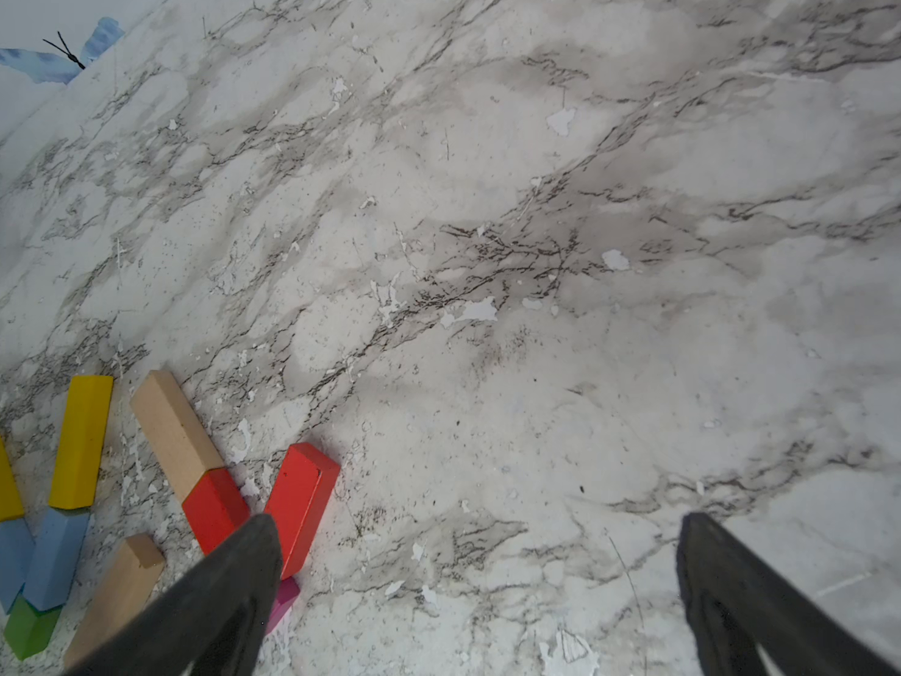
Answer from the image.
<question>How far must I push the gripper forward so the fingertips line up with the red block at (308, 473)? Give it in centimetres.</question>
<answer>10 cm</answer>
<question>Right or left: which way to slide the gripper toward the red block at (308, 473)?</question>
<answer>left</answer>
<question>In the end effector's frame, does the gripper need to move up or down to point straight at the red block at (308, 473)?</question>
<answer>down</answer>
